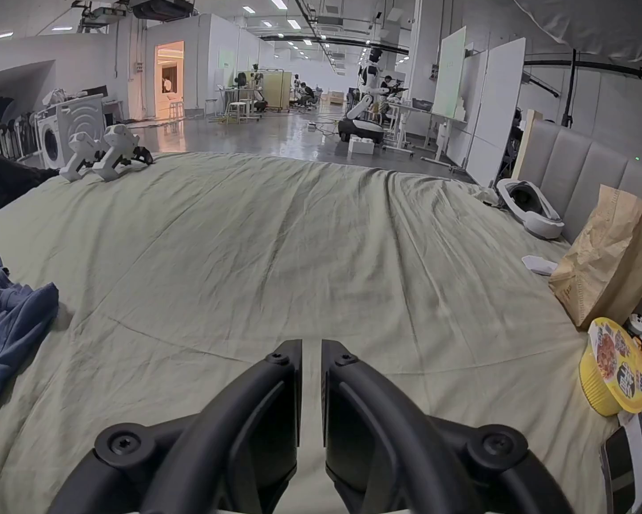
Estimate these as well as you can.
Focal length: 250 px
For the spot at (471, 53) and the spot at (509, 350), whose distance to the camera is larger? Reply in plain English.
=> I think the spot at (471, 53).
For the log: distance between the spot at (418, 153) and the spot at (509, 350)? Reply in plain English.
=> It's about 4084 mm.
Need the closer of the spot at (124, 343) and the spot at (418, 153) to the camera. Reply in plain English.
=> It looks like the spot at (124, 343) is nearer.
Could you estimate how far the spot at (428, 291) is from the camera? Reply in plain English.
=> Around 359 mm.
I'm trying to figure out if the spot at (464, 221) or the spot at (249, 384) is closer to the camera. Which? Reply in plain English.
=> Should be the spot at (249, 384).
